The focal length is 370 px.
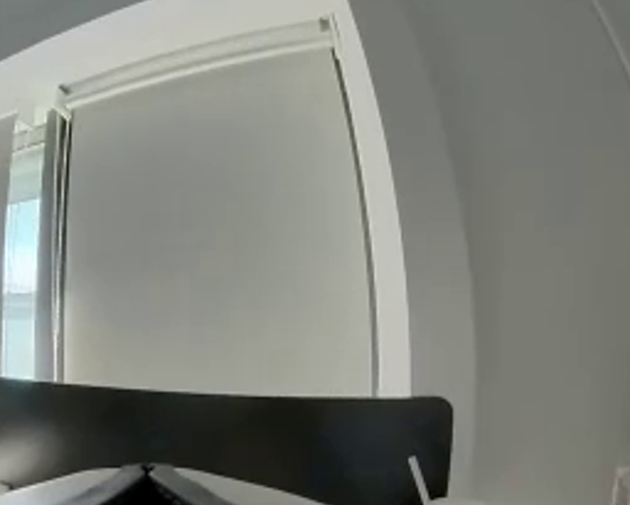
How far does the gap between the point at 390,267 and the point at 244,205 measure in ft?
1.049

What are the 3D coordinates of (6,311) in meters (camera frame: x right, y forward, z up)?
(-0.730, 0.677, -0.142)

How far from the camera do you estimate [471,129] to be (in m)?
0.594

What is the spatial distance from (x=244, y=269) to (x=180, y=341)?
0.199 m

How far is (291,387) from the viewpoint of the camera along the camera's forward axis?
707 mm

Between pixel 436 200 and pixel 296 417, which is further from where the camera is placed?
pixel 436 200

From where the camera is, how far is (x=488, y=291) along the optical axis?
540mm

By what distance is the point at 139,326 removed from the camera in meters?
0.721

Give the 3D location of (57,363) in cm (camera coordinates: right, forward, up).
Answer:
(-57.9, 69.7, -26.5)

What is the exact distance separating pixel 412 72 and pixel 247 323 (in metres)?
0.528

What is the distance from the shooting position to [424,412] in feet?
1.428

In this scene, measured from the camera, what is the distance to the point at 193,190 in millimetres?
779

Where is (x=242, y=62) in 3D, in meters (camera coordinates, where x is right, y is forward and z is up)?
(-0.143, 0.839, 0.450)

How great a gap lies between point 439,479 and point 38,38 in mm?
1125

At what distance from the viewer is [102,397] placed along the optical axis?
1.419 feet

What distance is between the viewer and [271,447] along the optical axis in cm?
42.7

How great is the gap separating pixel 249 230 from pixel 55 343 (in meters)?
0.535

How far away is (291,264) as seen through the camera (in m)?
0.752

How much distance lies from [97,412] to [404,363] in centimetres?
43.5

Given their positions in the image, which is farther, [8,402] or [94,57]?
[94,57]

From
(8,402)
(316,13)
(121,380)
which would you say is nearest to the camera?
(8,402)

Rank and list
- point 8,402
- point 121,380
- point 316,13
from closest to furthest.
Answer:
point 8,402, point 121,380, point 316,13

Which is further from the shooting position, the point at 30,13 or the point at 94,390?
the point at 30,13
